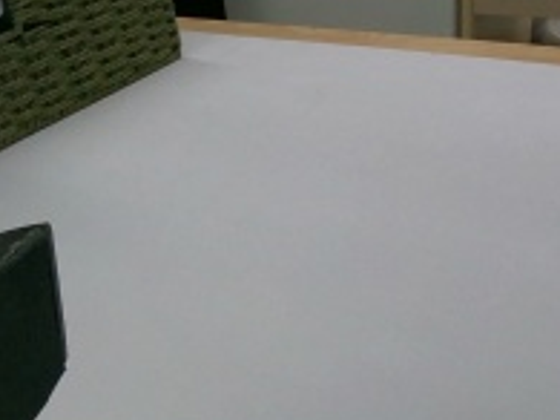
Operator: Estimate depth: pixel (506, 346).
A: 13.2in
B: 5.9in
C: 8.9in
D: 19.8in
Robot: C: 8.9in
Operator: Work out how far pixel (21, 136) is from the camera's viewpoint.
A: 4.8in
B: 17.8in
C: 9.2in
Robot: B: 17.8in
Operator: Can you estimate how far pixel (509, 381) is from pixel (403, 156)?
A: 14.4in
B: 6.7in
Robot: B: 6.7in
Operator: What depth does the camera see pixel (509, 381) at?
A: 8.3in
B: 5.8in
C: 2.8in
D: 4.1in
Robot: A: 8.3in
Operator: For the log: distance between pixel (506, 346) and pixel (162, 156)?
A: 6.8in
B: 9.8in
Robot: B: 9.8in
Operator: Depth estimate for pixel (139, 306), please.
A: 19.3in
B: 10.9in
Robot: B: 10.9in
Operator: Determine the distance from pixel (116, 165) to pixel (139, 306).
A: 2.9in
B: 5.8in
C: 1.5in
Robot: B: 5.8in
